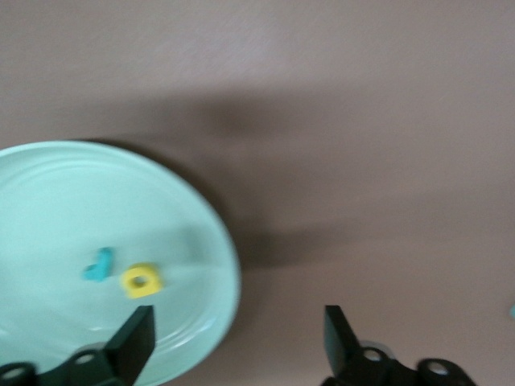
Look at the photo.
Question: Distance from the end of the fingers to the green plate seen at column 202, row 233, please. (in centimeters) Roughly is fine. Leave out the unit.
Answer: 7

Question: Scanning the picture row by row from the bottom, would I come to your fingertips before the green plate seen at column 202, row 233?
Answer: yes

